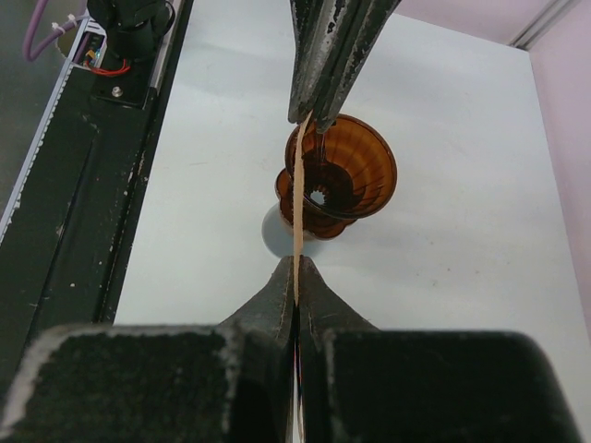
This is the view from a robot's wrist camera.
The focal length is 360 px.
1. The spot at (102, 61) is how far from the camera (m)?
roughly 0.523 m
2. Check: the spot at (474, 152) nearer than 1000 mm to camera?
yes
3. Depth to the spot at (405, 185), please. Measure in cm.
roughly 58.5 cm
